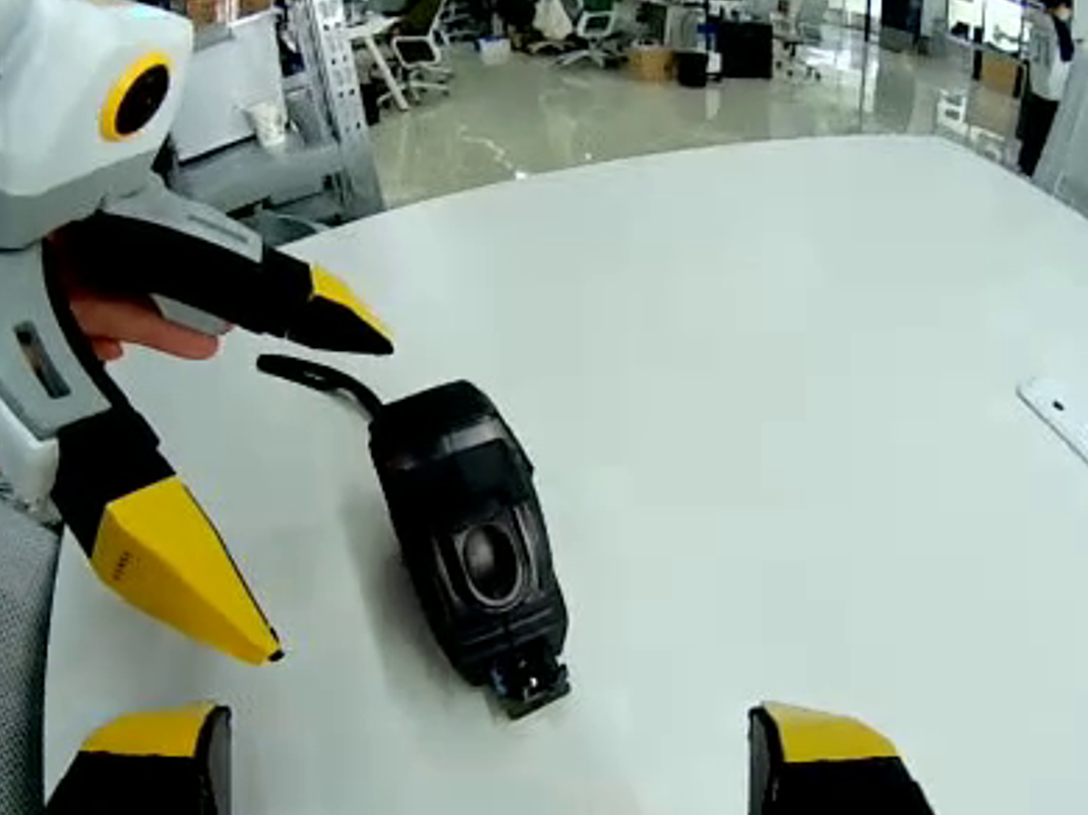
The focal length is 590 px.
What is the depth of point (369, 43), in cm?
355.8
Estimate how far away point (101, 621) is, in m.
0.240
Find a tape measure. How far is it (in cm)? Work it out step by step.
Position in the image: (464, 531)
Edge pixels: (400, 535), (524, 455)
Size in the image = √((524 - 400)² + (535 - 455)²) = 148 px
Physical size ≈ 4.6 cm
Distance = focal length · physical size / size in the image = 590 · 4.6 / 148 = 18.3 cm
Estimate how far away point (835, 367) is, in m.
0.297
